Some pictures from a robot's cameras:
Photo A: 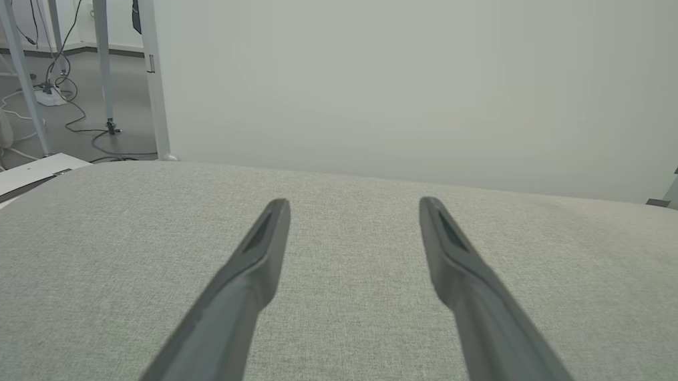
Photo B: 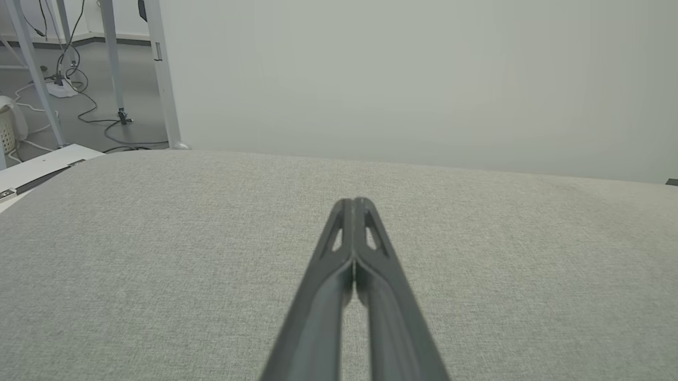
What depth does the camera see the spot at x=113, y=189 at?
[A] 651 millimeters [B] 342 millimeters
B
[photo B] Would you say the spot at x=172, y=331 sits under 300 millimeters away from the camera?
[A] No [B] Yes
B
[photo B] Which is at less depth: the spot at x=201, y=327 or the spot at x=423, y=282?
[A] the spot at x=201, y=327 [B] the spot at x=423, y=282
A
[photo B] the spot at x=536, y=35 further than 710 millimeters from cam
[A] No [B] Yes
A
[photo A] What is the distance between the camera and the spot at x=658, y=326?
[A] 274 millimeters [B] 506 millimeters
A
